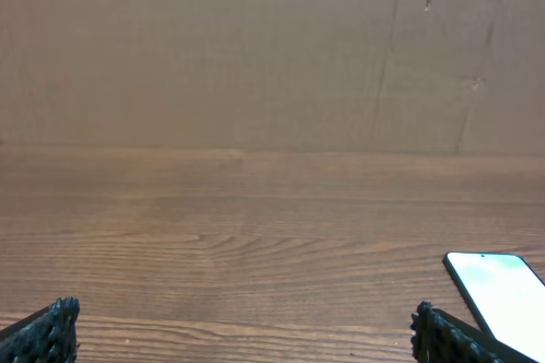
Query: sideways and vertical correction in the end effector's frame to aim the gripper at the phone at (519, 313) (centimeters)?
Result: It's 22.8cm right and 14.6cm down.
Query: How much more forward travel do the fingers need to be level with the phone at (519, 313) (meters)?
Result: 0.154m from the fingertips.
